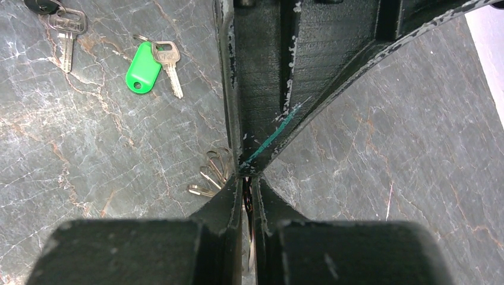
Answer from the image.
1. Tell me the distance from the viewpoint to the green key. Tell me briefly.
0.216 meters or so.
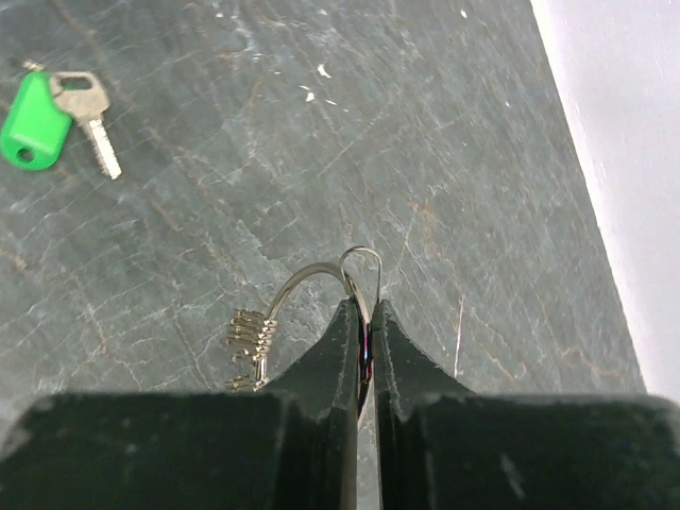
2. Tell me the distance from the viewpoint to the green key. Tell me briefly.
0.205 meters or so.
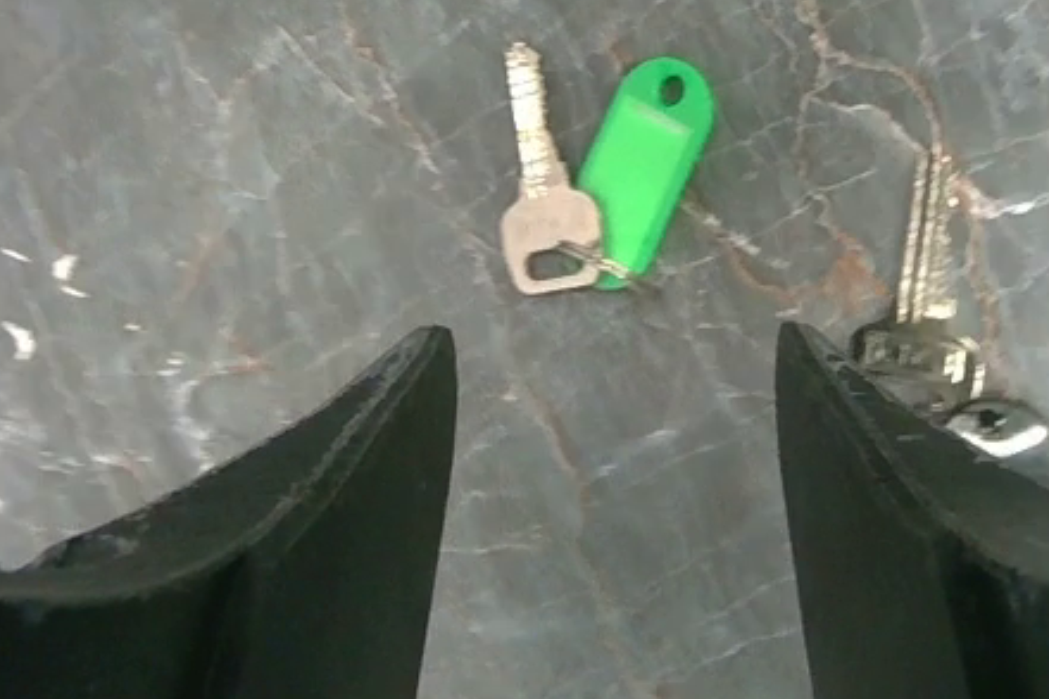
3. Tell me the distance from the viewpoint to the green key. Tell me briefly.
0.204 meters or so.
